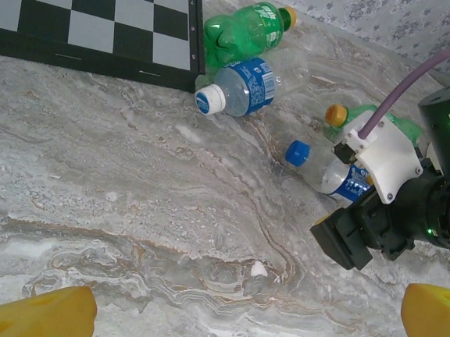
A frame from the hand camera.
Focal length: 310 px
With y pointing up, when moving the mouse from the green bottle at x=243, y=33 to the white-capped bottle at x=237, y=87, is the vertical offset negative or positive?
negative
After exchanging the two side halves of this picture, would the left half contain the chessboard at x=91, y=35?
no
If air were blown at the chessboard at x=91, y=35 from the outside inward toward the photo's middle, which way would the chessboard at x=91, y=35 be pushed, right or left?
right
